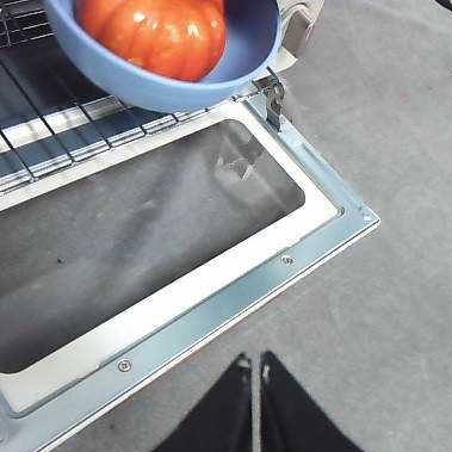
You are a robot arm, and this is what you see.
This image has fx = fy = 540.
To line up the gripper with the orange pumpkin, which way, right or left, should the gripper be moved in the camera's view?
Left
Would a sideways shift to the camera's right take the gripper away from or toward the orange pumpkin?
Away from
